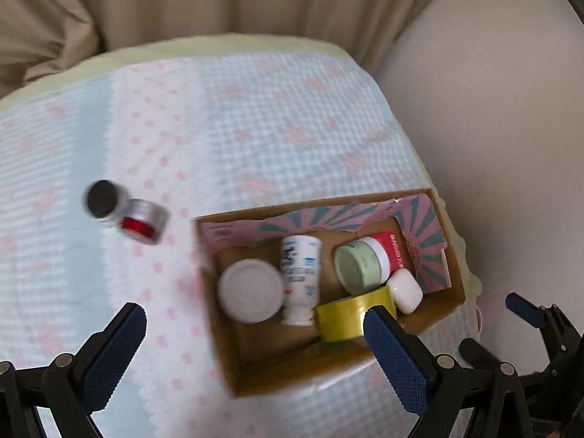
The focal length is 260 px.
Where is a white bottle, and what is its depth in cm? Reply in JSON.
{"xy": [301, 251], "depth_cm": 29.2}
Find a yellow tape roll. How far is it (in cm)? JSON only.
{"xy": [338, 319], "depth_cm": 25.9}
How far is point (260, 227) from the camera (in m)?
0.273
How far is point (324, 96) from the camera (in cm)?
45.0
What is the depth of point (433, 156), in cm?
54.7
